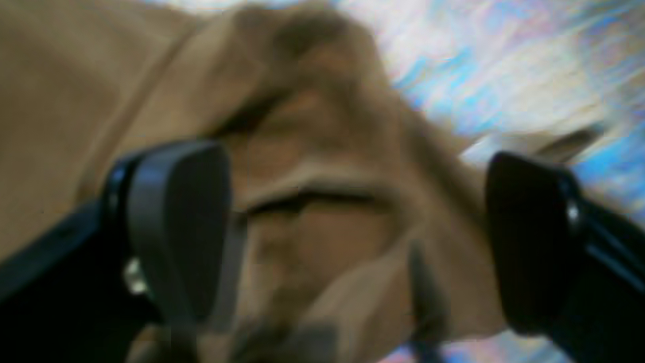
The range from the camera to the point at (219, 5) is 24.5 cm.
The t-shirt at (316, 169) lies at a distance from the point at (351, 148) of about 2.3 cm.
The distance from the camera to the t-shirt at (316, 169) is 21.9 cm.
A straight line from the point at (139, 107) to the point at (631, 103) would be 32.5 cm long.
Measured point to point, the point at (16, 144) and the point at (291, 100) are 12.5 cm apart.
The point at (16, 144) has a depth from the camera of 20.3 cm.
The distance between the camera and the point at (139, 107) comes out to 21.6 cm.
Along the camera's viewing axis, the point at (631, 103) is 30.4 cm out.
